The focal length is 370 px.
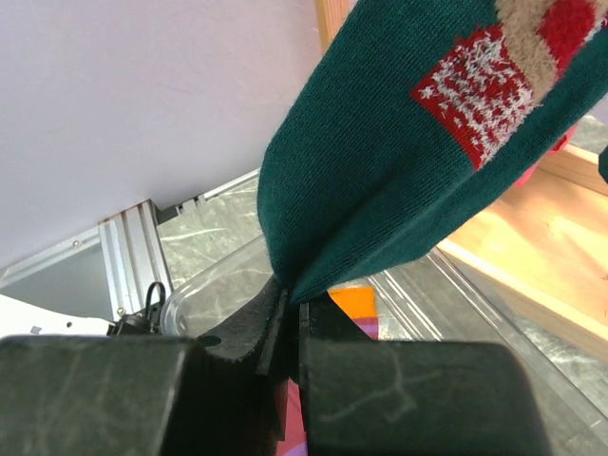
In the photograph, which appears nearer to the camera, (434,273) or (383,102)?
(383,102)

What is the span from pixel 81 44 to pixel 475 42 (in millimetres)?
483

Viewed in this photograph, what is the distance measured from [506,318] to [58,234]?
677 millimetres

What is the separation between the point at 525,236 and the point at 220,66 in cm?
47.4

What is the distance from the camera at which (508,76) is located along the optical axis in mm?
84

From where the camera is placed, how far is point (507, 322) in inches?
17.66

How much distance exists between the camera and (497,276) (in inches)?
16.76

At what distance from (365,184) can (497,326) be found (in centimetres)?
43.0

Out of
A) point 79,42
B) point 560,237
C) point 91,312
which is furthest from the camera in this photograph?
point 91,312

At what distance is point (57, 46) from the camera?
41.2 centimetres

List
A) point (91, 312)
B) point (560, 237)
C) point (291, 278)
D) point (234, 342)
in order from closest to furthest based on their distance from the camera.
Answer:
1. point (234, 342)
2. point (291, 278)
3. point (560, 237)
4. point (91, 312)

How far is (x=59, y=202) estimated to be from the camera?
22.13 inches

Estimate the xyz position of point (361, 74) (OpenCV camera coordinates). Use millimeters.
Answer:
(12, -35, 87)

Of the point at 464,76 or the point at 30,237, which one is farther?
the point at 30,237

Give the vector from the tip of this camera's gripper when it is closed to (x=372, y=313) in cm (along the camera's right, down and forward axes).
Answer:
(8.2, 9.1, 31.9)

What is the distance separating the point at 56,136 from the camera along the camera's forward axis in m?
0.487

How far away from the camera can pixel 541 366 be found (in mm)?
421

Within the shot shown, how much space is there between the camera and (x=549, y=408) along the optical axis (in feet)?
1.306

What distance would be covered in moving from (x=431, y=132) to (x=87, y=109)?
20.43 inches

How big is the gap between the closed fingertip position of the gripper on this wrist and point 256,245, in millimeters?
323

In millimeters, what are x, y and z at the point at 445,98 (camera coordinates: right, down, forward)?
(31, -30, 86)

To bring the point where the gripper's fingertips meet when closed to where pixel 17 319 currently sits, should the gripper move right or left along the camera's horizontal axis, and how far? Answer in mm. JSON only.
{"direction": "left", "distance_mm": 227}

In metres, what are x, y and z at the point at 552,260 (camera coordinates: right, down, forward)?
(0.309, 0.044, 0.475)

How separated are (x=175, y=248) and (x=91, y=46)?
0.956 ft

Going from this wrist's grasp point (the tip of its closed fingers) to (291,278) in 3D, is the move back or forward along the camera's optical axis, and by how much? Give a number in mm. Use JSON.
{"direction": "back", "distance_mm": 31}

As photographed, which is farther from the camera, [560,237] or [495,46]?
[560,237]

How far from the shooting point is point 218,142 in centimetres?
60.4
